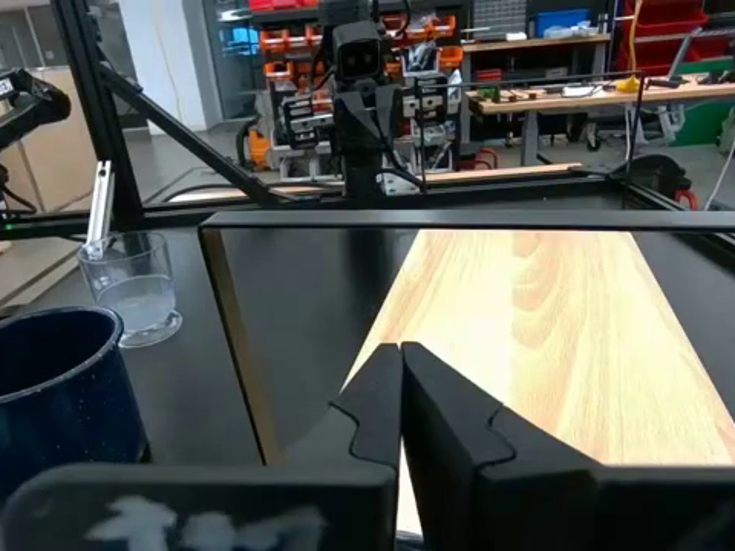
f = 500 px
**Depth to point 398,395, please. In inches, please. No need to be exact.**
3

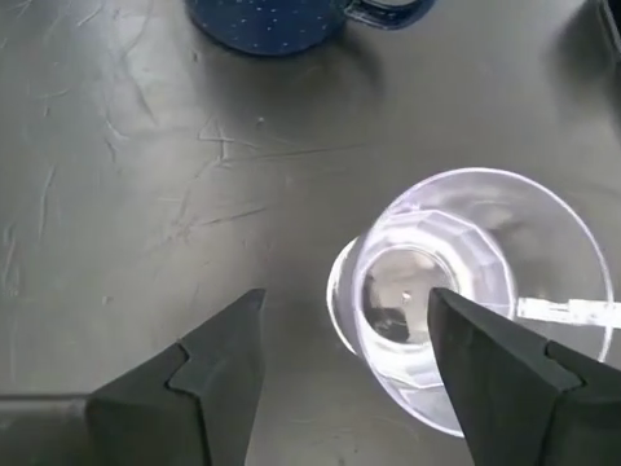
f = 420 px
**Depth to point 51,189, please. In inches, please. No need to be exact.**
7

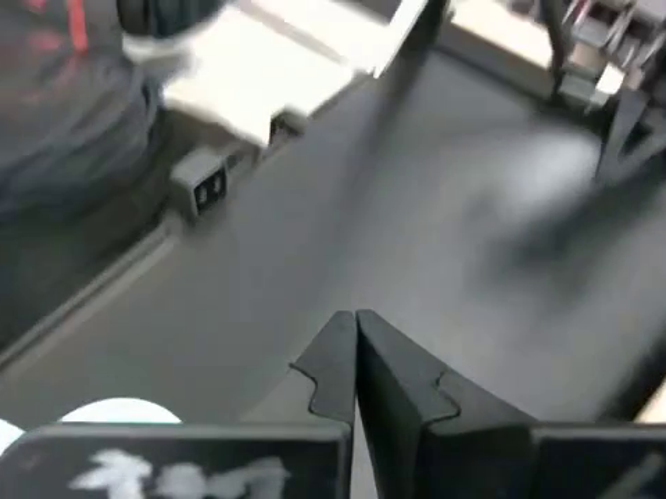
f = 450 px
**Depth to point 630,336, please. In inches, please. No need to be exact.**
17

